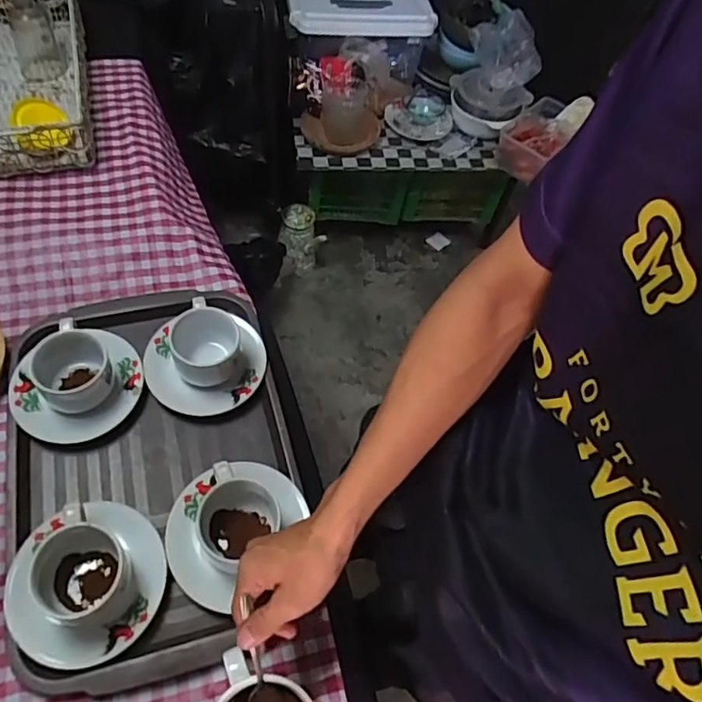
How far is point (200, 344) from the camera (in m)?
0.65
